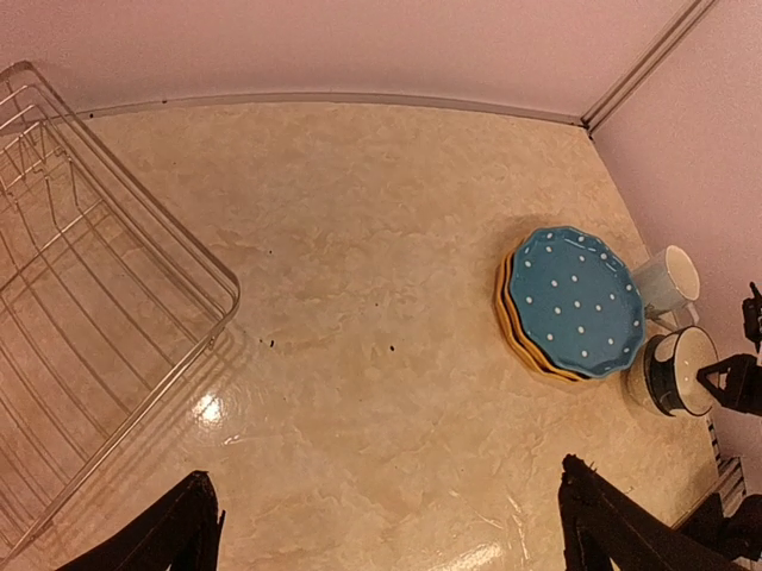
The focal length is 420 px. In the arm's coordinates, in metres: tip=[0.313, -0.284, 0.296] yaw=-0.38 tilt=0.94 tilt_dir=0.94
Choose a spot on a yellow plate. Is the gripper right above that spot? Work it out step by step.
Yellow plate: pixel (522, 339)
Where the gripper would land: (283, 478)
Offset right in the image ~ 0.242 m
Offset up in the image ~ 0.139 m
Image right, in the arm's axes = (cos(yaw), sin(yaw)) = (cos(-0.38), sin(-0.38)) = (0.929, -0.371)
Image up, in the arm's axes = (-sin(yaw), cos(yaw)) = (0.371, 0.929)
Move = offset right * image right + offset up * image up = 0.242 * (0.929, -0.371) + 0.139 * (0.371, 0.929) = (0.276, 0.039) m
Goal = tip + move = (0.313, -0.284) + (0.276, 0.039) = (0.589, -0.245) m
Length of the move = sqrt(0.276**2 + 0.039**2) = 0.279 m
Lined up (within 0.02 m)? 0.279 >= 0.02, so no
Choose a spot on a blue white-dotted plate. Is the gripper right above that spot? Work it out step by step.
Blue white-dotted plate: pixel (575, 296)
Where the gripper would land: (283, 478)
Offset right in the image ~ 0.324 m
Offset up in the image ~ 0.192 m
Image right, in the arm's axes = (cos(yaw), sin(yaw)) = (cos(-0.38), sin(-0.38)) = (0.929, -0.371)
Image up, in the arm's axes = (-sin(yaw), cos(yaw)) = (0.371, 0.929)
Move = offset right * image right + offset up * image up = 0.324 * (0.929, -0.371) + 0.192 * (0.371, 0.929) = (0.372, 0.058) m
Goal = tip + move = (0.313, -0.284) + (0.372, 0.058) = (0.685, -0.226) m
Length of the move = sqrt(0.372**2 + 0.058**2) = 0.376 m
Lined up (within 0.02 m)? 0.376 >= 0.02, so no
